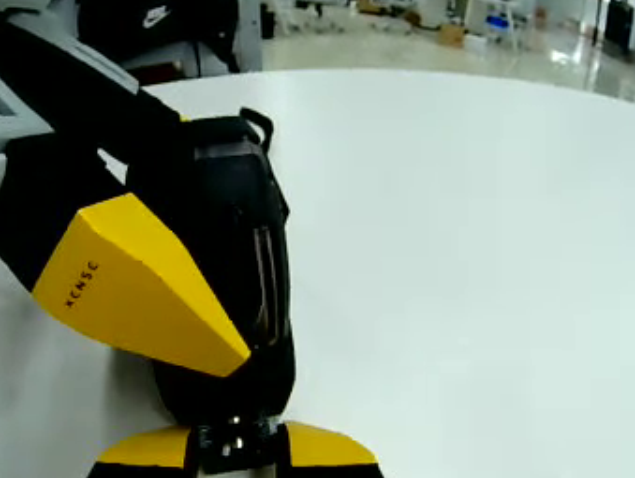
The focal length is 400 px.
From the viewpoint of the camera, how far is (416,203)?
0.24 meters

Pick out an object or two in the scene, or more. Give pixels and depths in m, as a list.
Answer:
- blade hook [238, 439]: 0.112 m

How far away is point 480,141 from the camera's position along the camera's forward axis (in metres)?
0.32

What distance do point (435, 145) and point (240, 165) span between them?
0.23m

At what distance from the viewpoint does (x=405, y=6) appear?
407.9cm

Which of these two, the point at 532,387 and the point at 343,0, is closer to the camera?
the point at 532,387

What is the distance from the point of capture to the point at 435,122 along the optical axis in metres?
0.33

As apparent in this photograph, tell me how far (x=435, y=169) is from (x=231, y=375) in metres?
0.21

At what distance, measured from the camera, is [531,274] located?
198mm

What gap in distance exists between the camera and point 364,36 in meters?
3.55

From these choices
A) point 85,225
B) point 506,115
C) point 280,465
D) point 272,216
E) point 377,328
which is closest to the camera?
point 85,225

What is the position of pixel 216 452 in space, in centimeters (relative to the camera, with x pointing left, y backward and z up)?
(2.9, -11.0, -6.8)

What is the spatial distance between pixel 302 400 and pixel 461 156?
0.23 m

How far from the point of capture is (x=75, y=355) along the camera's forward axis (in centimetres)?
13.9

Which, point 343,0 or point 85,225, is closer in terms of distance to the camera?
point 85,225

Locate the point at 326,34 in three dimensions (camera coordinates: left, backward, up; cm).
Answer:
(-16.4, -354.8, 199.2)

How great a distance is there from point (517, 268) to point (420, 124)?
172mm

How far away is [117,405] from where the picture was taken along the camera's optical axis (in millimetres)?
127
